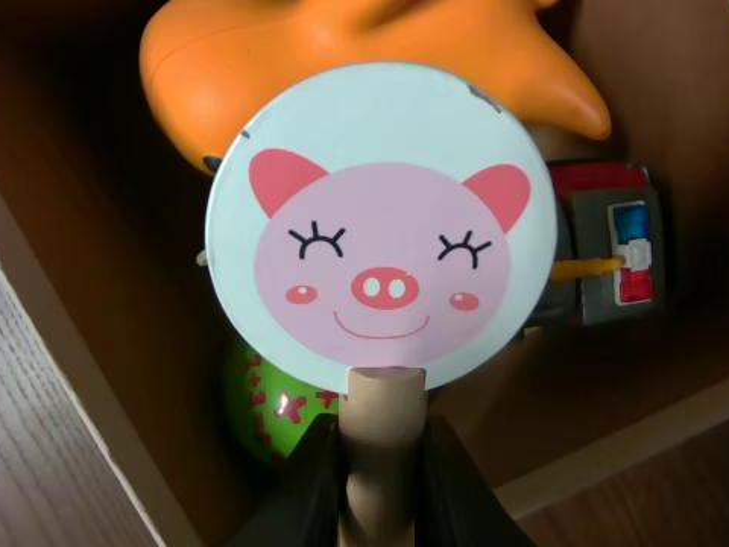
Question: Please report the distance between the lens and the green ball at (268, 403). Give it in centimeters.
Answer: 14.8

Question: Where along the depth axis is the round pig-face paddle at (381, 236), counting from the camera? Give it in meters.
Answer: 0.081

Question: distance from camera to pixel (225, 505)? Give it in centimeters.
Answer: 14.6

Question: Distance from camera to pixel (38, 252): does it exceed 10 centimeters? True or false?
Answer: True

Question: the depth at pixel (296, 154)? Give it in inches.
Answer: 3.0

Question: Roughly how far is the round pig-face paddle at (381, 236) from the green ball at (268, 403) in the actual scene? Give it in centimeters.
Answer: 8.7

